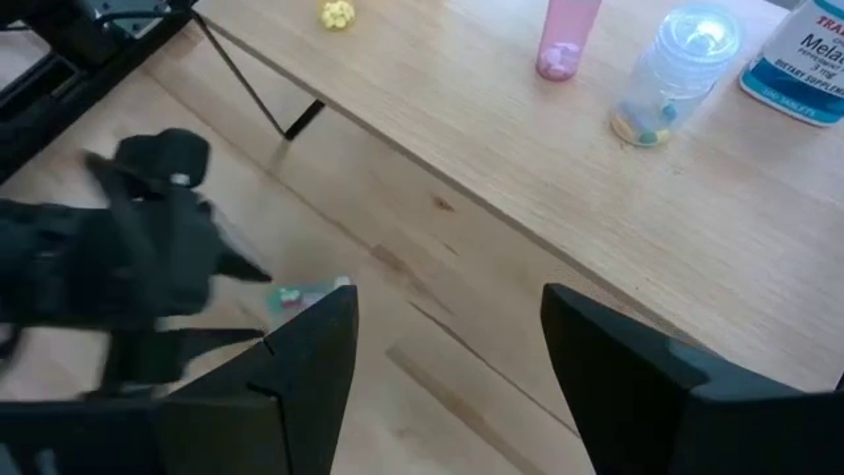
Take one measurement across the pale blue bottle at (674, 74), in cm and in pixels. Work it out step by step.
True size: about 3.2 cm
Edge pixels: (641, 55), (708, 95)
Size in the image = sqrt((708 - 641)^2 + (95 - 55)^2) = 78 px
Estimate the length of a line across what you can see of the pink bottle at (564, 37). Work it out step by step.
True size: about 2.1 cm
Edge pixels: (543, 33), (584, 42)
Size in the image = sqrt((584 - 543)^2 + (42 - 33)^2) = 42 px
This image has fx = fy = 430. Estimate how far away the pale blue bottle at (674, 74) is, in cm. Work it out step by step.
Distance = focal length * true size / size in the image = 430 * 3.2 / 78 = 17.6 cm
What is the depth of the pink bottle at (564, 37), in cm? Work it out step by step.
Distance = focal length * true size / size in the image = 430 * 2.1 / 42 = 21.5 cm
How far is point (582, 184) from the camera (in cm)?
21.5
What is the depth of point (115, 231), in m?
0.195
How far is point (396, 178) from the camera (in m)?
0.390
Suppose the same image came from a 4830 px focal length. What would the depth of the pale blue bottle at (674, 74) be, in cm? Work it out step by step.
Distance = focal length * true size / size in the image = 4830 * 3.2 / 78 = 198.2 cm
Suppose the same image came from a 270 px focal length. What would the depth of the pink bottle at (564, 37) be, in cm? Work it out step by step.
Distance = focal length * true size / size in the image = 270 * 2.1 / 42 = 13.5 cm
